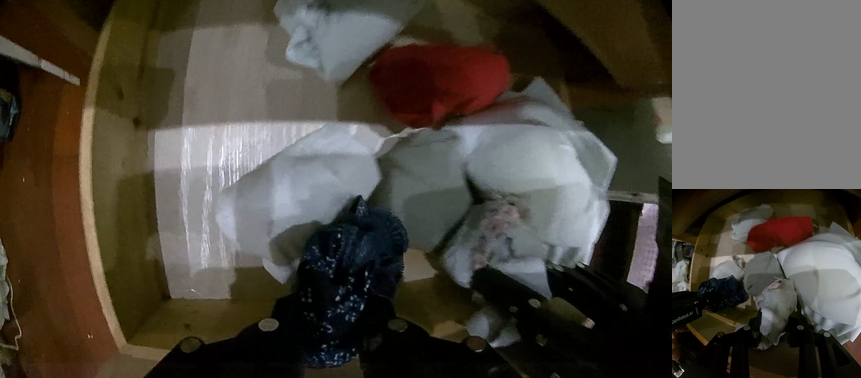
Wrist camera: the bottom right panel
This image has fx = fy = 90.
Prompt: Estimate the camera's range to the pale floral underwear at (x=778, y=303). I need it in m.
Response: 0.088 m

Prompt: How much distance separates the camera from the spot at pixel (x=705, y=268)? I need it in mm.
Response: 239 mm

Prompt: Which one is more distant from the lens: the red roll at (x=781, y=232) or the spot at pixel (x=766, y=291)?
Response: the red roll at (x=781, y=232)

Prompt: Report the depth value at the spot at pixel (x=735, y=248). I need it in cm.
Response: 21.7 cm

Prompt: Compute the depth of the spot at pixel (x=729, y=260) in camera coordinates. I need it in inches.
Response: 6.8 in

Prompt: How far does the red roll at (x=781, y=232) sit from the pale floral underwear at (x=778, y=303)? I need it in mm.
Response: 113 mm

